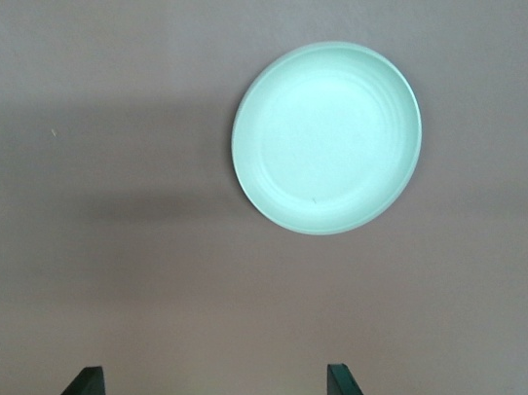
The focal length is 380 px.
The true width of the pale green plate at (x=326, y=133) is 22.4 cm.
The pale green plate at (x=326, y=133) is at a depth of 46.0 cm.
